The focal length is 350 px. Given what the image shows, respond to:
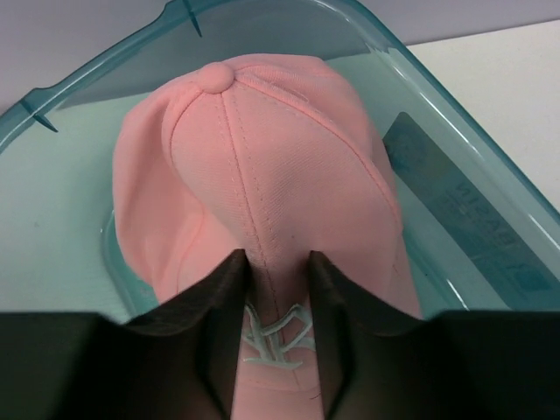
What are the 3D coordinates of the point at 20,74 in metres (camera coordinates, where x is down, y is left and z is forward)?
(-0.092, 0.177, 0.235)

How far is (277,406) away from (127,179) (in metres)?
0.132

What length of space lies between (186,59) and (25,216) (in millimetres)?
169

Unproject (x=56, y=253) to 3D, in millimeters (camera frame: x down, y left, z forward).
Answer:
(32, 160, 246)

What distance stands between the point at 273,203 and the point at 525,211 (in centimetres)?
11.9

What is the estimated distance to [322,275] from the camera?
10.8cm

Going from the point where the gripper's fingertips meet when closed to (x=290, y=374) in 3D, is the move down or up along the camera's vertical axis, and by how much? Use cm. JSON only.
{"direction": "down", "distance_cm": 5.8}

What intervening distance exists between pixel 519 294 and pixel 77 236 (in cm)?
28.4

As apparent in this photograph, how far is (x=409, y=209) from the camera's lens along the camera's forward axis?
22.2 centimetres

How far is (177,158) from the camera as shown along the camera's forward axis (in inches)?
5.41

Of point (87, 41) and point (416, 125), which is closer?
point (416, 125)

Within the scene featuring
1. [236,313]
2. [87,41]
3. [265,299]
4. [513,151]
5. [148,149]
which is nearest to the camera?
[236,313]

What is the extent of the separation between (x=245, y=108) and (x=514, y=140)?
217mm

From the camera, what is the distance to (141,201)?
0.172 m

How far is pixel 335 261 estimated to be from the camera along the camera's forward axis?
5.49 inches

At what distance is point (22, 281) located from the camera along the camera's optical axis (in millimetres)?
243

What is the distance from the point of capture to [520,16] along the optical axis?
254mm

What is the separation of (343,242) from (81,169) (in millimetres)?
212

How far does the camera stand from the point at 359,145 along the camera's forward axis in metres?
0.141

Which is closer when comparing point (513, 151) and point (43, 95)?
point (43, 95)

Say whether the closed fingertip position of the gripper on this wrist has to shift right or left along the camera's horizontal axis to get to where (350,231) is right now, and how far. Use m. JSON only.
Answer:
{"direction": "right", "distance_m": 0.032}

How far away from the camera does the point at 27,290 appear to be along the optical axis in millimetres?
242

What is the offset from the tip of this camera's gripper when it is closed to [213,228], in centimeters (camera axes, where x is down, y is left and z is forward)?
(-1.0, 2.5, 0.2)

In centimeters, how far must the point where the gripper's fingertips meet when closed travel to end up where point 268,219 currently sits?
2.5

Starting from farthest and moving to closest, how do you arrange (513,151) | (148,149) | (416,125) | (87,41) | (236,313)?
(513,151)
(87,41)
(416,125)
(148,149)
(236,313)

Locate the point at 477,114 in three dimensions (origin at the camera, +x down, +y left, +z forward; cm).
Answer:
(-7.0, -14.7, 25.1)
